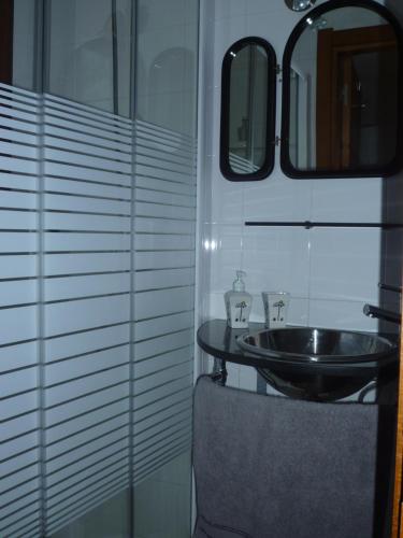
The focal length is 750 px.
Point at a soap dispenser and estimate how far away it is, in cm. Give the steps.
Position in the image: (238, 303)
Endpoints: (238, 328), (239, 271)
Size in the image = √((239 − 238)² + (328 − 271)²) = 57 px
Actual size ≈ 17.3 cm
Depth = focal length × actual size / size in the image = 750 × 17.3 / 57 = 227.6 cm
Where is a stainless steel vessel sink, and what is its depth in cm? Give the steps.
Position in the image: (317, 345)
Endpoints: (238, 341), (396, 349)
Size in the image = √((396 − 238)² + (349 − 341)²) = 158 px
Actual size ≈ 45.6 cm
Depth = focal length × actual size / size in the image = 750 × 45.6 / 158 = 216.5 cm
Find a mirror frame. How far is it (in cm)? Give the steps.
Position in the image: (269, 111)
Endpoints: (245, 180), (250, 37)
Size in the image = √((250 − 245)² + (180 − 37)²) = 143 px
Actual size ≈ 44.7 cm
Depth = focal length × actual size / size in the image = 750 × 44.7 / 143 = 234.4 cm
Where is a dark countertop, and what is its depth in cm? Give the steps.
Position in the image: (232, 352)
Endpoints: (198, 337), (393, 365)
Size in the image = √((393 − 198)² + (365 − 337)²) = 197 px
Actual size ≈ 53.4 cm
Depth = focal length × actual size / size in the image = 750 × 53.4 / 197 = 203.3 cm
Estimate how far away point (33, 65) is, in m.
1.675
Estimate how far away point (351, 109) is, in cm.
221.2
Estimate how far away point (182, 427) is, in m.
2.278
